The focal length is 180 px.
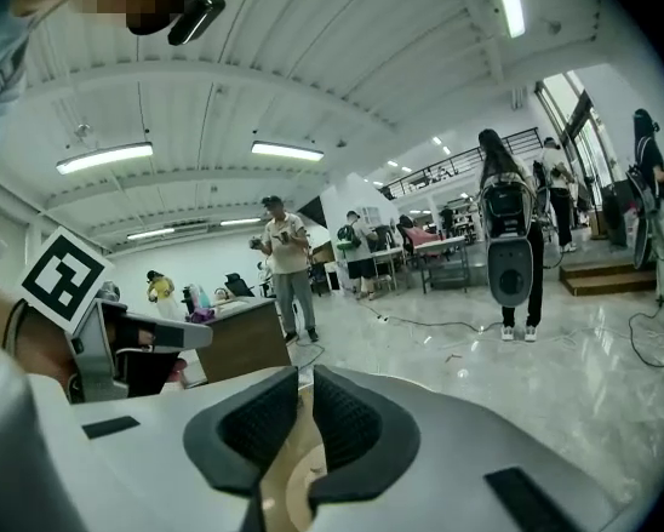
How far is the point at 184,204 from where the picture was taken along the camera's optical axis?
10.538 feet

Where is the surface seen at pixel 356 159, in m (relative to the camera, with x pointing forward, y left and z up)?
(3.658, -0.567, 2.264)

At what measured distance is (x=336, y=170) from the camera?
3.942 metres

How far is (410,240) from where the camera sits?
3.748m

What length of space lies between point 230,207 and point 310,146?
8.635 feet

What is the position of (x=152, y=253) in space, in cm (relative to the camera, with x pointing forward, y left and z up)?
(347.9, 465.2, 38.3)

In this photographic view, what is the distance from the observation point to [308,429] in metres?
0.526

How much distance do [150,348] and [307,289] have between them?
198.7cm

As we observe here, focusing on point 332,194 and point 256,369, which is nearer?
point 256,369

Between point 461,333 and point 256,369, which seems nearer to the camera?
point 256,369

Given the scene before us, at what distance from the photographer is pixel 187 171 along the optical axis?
225.8 cm

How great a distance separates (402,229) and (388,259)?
946 millimetres

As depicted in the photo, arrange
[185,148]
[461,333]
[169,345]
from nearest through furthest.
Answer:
1. [169,345]
2. [461,333]
3. [185,148]

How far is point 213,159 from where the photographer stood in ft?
7.607

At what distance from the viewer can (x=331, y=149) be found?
3.133m

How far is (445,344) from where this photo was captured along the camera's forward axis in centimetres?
136.0

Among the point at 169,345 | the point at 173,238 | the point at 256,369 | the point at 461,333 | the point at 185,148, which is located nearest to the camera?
the point at 169,345

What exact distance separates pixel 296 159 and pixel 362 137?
1.273m

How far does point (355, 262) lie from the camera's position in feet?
11.034

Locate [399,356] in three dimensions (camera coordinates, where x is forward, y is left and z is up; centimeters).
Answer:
(137.9, -56.2, -72.9)

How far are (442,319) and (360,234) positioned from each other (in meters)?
1.903

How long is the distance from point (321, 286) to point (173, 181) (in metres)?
3.914
